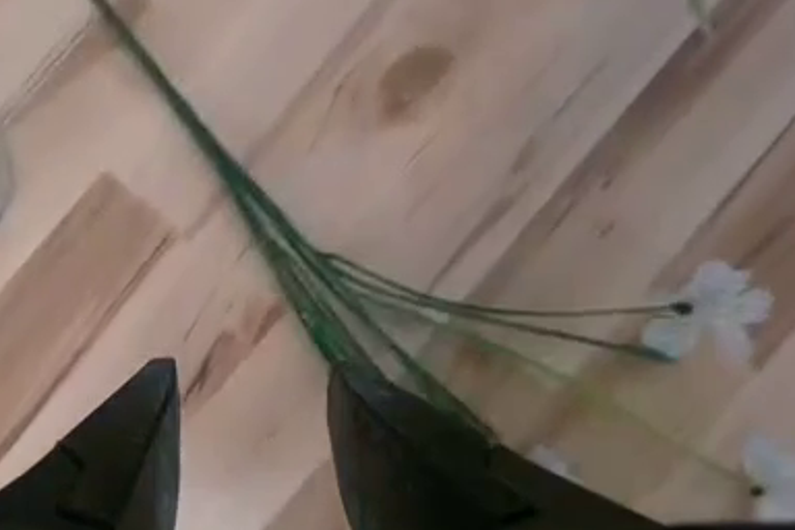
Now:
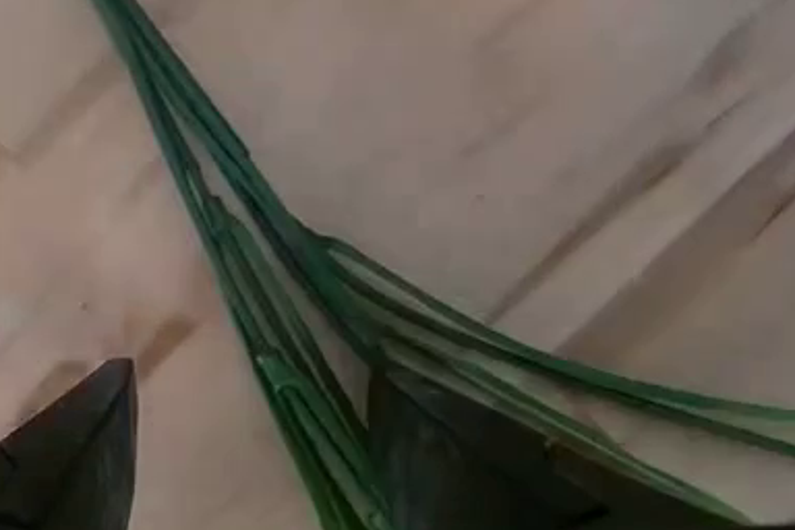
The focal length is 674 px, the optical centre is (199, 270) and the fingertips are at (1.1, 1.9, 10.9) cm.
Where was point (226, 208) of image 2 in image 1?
[280, 247]
